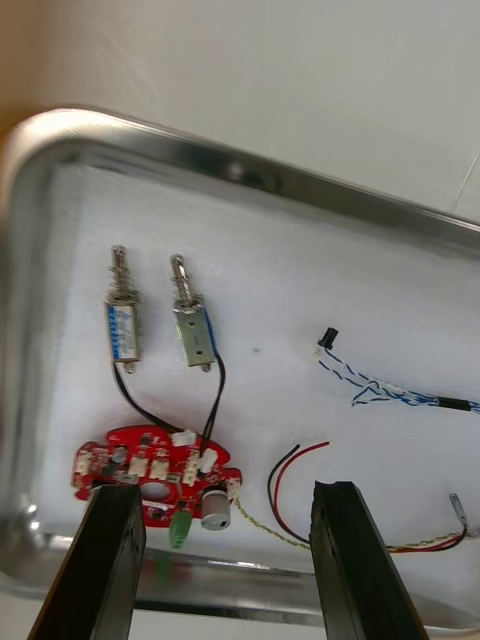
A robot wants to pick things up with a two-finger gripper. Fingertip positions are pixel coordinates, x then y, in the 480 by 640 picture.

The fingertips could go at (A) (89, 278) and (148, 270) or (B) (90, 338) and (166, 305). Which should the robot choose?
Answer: B

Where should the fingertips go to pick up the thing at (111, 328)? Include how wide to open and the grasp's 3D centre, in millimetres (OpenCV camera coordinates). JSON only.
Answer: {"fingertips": [[90, 316], [164, 314]], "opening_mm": 35, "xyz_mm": [-49, 2, 187]}

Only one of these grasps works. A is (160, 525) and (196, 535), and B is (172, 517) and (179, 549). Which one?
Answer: A

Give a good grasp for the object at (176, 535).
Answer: [[154, 524], [201, 536]]

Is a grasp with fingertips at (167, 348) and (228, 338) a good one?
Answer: Yes

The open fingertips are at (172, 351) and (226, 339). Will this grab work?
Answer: Yes

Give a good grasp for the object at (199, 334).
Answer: [[169, 345], [226, 329]]

